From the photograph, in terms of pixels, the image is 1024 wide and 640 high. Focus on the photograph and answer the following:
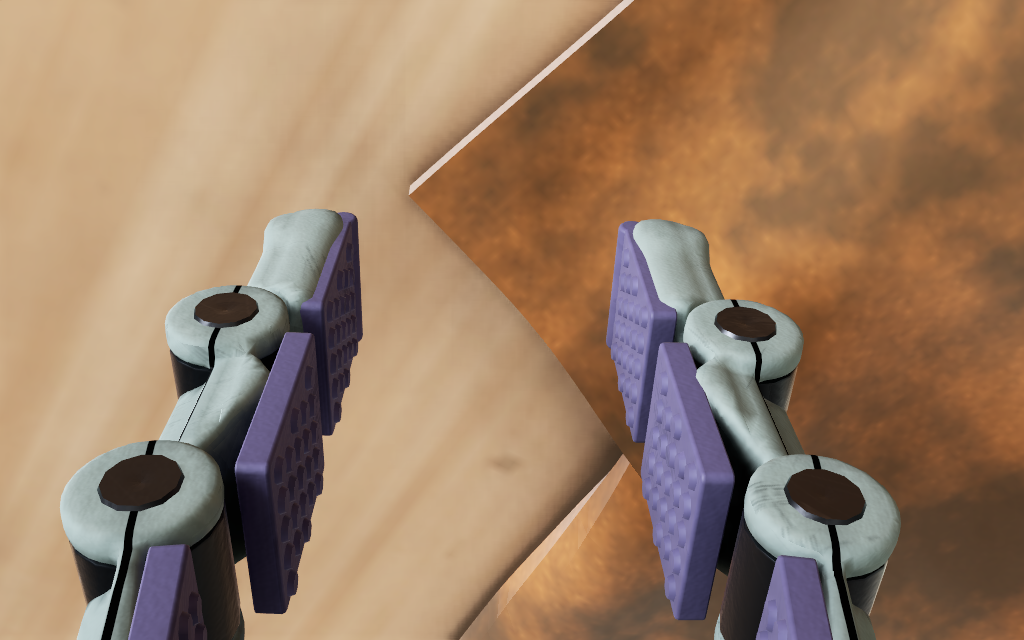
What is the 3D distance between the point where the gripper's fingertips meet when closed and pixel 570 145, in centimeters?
4.6

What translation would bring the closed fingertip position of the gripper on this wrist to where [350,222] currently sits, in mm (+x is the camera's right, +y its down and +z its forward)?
(-21, -17, 6)

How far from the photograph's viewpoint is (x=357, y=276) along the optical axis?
15.1cm

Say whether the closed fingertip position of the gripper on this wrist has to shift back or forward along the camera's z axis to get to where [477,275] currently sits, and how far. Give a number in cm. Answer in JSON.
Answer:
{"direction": "forward", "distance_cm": 4.8}

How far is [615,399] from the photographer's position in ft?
0.614

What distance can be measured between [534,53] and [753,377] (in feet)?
0.246

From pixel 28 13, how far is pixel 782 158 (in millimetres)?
128

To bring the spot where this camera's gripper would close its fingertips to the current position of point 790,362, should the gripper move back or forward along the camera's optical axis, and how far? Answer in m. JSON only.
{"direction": "back", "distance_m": 0.021}

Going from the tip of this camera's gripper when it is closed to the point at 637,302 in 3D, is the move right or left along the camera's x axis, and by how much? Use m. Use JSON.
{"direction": "right", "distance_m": 0.021}

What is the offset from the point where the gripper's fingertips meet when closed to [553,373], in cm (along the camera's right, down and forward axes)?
(1.2, 0.8, 6.0)

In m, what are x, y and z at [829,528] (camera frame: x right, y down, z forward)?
(0.030, 0.020, 0.093)

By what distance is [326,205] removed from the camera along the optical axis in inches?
7.05

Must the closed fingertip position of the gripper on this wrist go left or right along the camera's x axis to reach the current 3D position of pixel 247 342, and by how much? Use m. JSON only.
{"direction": "left", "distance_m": 0.028}

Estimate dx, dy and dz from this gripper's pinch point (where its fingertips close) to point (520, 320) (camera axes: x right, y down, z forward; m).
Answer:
(0.005, -0.003, 0.053)

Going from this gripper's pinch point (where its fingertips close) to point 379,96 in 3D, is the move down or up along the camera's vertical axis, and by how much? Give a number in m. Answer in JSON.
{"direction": "up", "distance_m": 0.042}

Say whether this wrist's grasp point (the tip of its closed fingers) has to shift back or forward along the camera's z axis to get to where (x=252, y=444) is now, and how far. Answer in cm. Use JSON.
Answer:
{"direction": "back", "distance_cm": 3.9}

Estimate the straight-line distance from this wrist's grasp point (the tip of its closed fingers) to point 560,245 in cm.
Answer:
4.4

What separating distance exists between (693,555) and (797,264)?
0.077m

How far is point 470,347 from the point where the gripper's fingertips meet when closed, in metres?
0.056

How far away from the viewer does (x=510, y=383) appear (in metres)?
0.201
